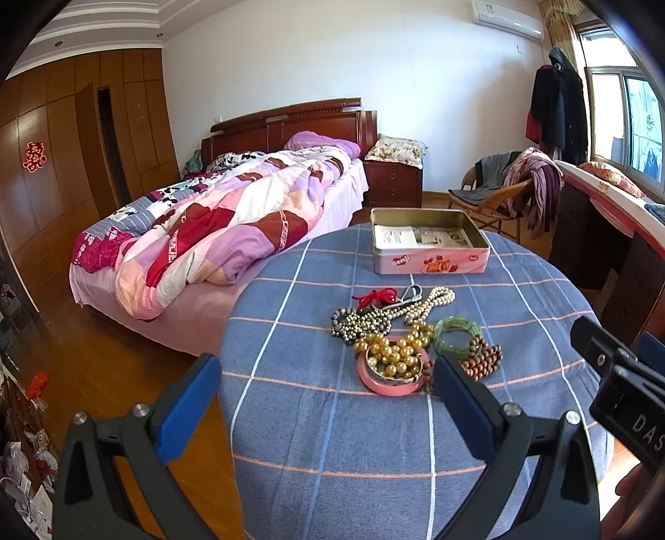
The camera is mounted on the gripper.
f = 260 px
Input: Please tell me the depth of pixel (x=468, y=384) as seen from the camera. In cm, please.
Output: 7.5 centimetres
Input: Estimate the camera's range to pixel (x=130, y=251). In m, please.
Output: 0.797 metres
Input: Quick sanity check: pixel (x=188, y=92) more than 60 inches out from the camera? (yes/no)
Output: Yes
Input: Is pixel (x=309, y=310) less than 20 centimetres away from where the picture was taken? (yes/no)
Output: No
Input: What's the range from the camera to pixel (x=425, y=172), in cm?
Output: 220.5 centimetres
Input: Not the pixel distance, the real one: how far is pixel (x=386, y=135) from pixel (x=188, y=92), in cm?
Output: 257.0 centimetres
